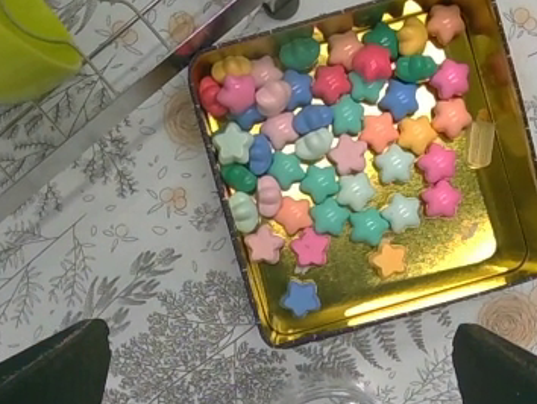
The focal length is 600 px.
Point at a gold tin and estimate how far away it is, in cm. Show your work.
Location: (498, 243)
Endpoints: (334, 14), (416, 309)
Span in pixels = sqrt((416 - 334)^2 + (309 - 14)^2) = 306 px
Actual span: about 17.8 cm
Depth = focal length * actual span / span in pixels = 600 * 17.8 / 306 = 34.9 cm
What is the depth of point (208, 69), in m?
0.345
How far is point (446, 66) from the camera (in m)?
0.353
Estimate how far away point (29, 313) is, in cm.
38.1
